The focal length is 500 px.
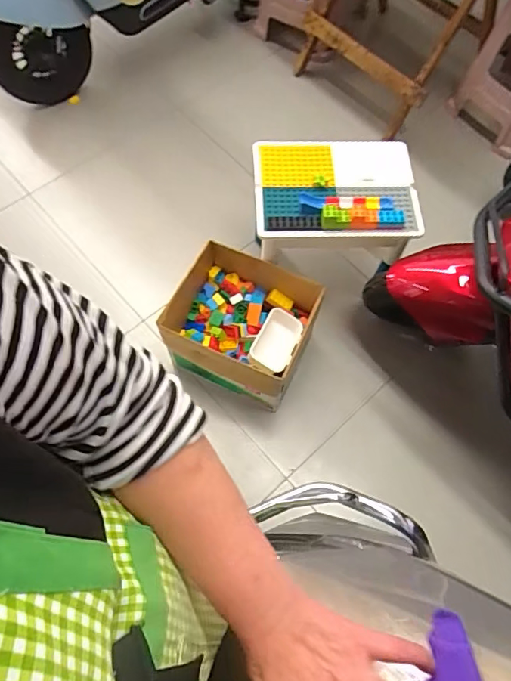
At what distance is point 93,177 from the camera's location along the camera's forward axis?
5.437 ft

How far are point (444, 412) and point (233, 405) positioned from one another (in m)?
0.618

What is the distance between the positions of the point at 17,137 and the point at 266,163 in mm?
949

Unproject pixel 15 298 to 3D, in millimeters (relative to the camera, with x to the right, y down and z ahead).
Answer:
(-116, -20, 245)

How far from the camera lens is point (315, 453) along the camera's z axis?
51.97 inches

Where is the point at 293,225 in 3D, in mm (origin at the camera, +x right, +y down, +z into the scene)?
(90, -270, 1160)

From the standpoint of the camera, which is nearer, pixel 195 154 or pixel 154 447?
pixel 154 447

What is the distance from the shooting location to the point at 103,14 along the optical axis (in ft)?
5.185

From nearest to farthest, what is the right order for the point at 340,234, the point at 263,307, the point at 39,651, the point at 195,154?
the point at 39,651
the point at 340,234
the point at 263,307
the point at 195,154

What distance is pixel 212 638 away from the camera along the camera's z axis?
451mm

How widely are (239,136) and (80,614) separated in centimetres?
159.5

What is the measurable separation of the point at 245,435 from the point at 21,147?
4.083 ft

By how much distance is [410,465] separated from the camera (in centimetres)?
133.6

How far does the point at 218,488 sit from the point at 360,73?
1.875 m

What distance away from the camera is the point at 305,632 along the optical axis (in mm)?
366

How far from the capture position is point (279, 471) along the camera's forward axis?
1288 millimetres

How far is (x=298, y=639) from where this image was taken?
1.189 ft

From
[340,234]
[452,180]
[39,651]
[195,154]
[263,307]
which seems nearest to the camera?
[39,651]

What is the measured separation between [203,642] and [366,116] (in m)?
1.833

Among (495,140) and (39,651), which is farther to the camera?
(495,140)

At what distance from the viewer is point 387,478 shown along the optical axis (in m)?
1.321

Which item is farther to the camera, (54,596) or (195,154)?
(195,154)

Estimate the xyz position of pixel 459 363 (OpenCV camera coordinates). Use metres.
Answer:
(0.586, 0.065, 1.397)
